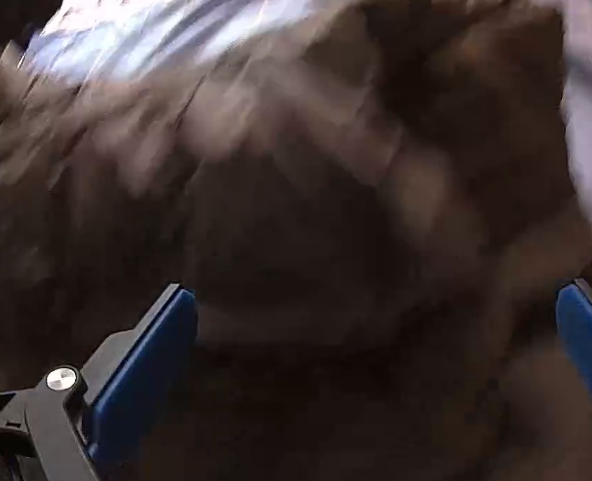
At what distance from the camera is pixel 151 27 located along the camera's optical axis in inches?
23.27

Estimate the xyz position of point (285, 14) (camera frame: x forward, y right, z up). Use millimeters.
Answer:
(509, -22, 290)

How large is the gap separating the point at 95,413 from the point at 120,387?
10 millimetres

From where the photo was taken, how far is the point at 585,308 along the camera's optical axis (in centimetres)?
9.3

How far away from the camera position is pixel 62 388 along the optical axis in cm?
7.5

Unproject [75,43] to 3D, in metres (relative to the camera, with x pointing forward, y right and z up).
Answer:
(0.671, -0.428, 0.335)

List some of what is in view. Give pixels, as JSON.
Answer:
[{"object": "jacket", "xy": [316, 154]}]

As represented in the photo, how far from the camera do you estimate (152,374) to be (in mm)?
98

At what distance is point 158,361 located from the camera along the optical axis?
0.10 meters

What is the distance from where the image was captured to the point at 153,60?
0.53 metres

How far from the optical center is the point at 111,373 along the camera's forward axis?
3.35 inches

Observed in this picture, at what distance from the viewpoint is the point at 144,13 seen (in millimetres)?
629
